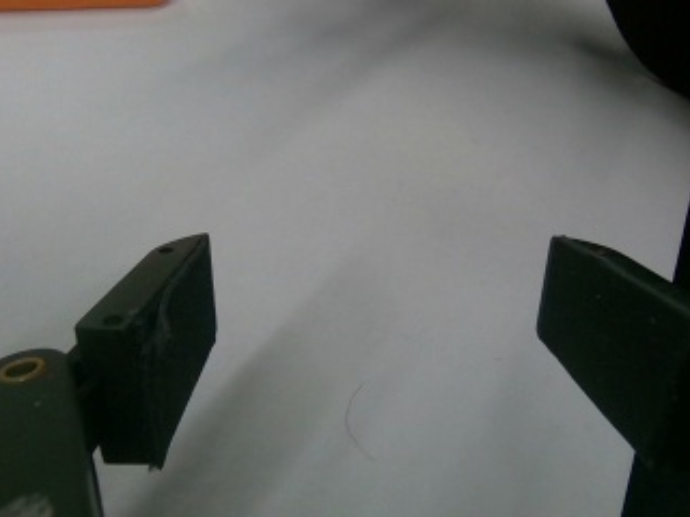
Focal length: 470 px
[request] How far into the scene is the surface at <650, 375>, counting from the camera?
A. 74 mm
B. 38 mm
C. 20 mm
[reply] A
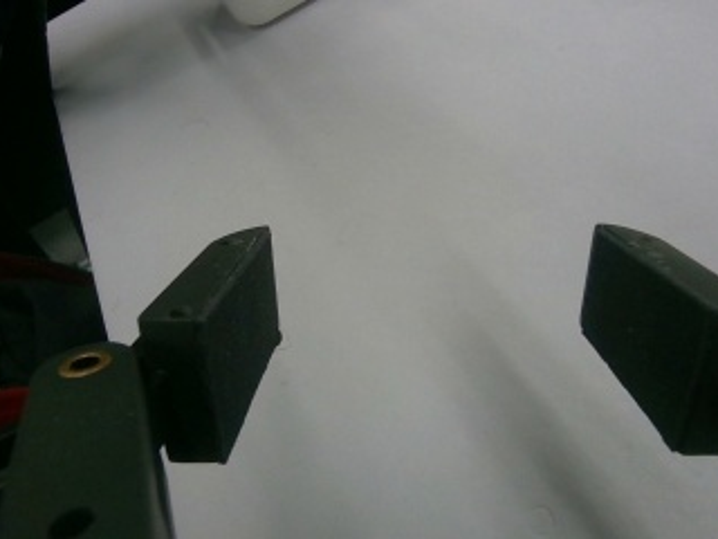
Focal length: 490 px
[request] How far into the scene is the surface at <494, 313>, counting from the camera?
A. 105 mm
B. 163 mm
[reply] B
